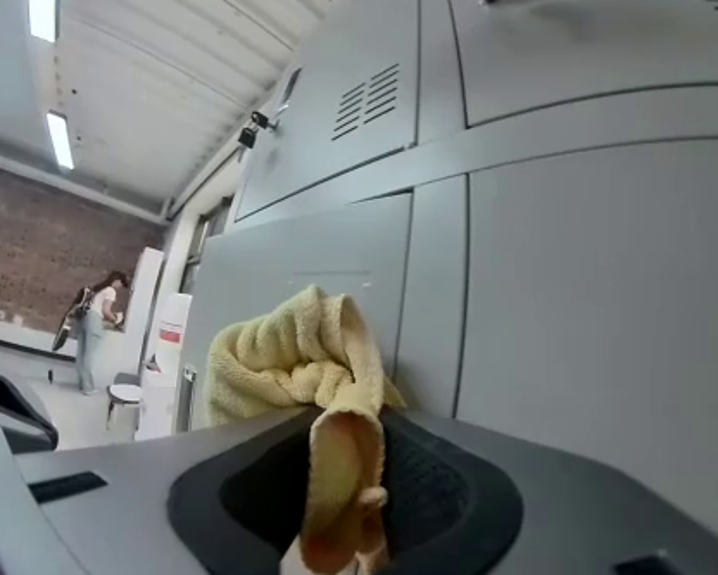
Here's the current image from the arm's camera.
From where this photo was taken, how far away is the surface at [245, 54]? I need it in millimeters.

1308 millimeters

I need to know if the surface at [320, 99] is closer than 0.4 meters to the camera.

yes

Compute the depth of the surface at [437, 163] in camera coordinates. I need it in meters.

0.131 meters

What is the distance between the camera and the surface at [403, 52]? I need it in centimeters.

17.8 centimeters

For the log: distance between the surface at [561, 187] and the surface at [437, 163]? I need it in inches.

2.6 inches

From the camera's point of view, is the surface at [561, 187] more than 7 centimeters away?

yes

